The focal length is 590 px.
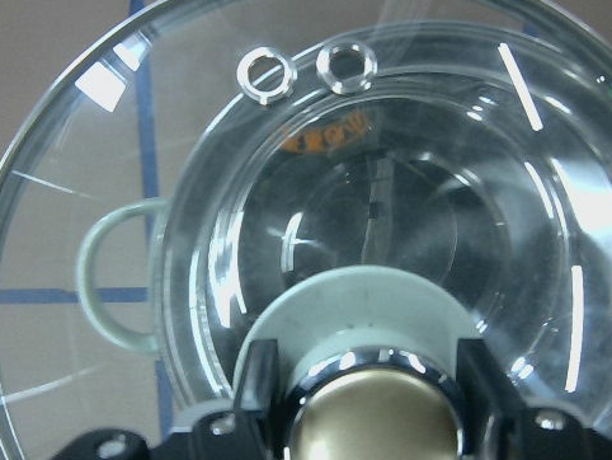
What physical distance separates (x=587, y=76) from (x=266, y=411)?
14.7cm

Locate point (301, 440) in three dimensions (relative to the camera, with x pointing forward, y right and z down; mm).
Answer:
(133, -1, 47)

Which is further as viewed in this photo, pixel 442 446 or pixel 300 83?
pixel 300 83

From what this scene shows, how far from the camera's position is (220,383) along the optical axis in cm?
22.1

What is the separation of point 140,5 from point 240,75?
0.194 meters

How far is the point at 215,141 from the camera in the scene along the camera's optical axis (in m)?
0.213

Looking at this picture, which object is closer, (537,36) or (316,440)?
(316,440)

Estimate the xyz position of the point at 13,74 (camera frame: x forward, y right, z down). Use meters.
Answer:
(0.368, -0.178, -0.095)

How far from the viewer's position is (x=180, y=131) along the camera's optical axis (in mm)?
365

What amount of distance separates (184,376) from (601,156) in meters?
0.167

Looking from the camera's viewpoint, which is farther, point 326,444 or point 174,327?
point 174,327

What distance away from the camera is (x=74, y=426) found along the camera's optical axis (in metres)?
0.376

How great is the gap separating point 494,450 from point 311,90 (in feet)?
0.445

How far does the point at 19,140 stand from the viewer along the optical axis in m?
0.185

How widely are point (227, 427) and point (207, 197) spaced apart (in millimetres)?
118

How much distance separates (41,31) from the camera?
36.4 cm

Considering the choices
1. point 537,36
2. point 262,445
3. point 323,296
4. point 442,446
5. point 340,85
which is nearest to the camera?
point 262,445

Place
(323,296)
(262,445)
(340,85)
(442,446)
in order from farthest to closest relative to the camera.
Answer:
1. (340,85)
2. (323,296)
3. (442,446)
4. (262,445)

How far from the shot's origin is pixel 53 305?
1.239ft

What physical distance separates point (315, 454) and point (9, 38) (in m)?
0.337

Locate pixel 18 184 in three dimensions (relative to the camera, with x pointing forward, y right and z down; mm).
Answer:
(187, -89, -14)

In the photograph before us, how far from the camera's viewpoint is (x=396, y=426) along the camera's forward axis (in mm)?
132

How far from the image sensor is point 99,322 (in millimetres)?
246
